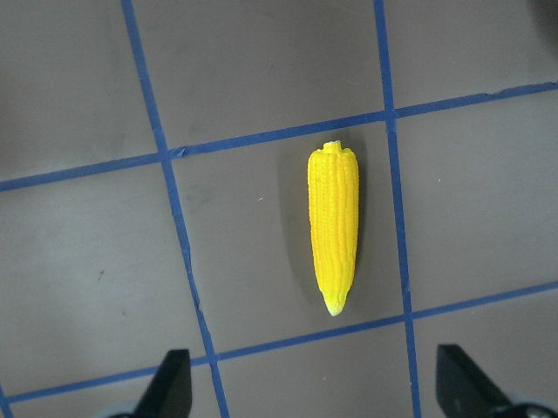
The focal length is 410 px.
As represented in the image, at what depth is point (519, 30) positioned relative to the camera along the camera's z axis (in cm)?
41.5

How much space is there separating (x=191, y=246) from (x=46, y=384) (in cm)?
23.8

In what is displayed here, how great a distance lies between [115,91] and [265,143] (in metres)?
0.154

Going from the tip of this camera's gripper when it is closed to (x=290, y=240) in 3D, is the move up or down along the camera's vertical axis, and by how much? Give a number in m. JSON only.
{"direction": "up", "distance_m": 0.024}

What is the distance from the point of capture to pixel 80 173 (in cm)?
41.0

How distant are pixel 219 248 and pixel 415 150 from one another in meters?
0.238

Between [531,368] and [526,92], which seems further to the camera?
[531,368]

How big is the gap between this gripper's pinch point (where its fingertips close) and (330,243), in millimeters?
252

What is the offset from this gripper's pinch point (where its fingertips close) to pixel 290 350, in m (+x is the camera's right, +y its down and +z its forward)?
(0.000, 0.110, 0.323)

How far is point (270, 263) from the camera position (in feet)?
1.488

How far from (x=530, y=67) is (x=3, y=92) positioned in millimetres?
532

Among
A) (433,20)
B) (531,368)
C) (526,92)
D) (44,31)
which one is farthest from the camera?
(531,368)

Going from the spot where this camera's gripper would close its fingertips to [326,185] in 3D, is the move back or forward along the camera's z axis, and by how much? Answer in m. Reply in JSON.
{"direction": "forward", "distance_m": 0.232}

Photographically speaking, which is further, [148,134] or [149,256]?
[149,256]

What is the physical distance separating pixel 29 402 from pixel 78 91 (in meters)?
0.361

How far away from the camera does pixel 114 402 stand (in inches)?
18.83

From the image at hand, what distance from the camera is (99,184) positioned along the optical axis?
41.4 cm

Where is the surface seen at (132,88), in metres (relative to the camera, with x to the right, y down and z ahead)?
(-0.143, -0.119, 0.394)

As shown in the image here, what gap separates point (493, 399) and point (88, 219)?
1.336 ft

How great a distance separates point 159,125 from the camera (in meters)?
0.406

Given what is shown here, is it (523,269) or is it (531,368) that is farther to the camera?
(531,368)

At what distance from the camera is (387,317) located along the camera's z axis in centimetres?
48.5

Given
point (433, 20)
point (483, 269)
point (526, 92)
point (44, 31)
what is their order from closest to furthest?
point (44, 31)
point (433, 20)
point (526, 92)
point (483, 269)

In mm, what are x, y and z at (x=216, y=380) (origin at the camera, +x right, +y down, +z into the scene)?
(-76, 203, 484)

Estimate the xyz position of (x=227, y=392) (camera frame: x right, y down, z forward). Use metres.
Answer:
(-0.063, 0.221, 0.490)

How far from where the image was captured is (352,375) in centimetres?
50.1

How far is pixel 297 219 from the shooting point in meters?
0.444
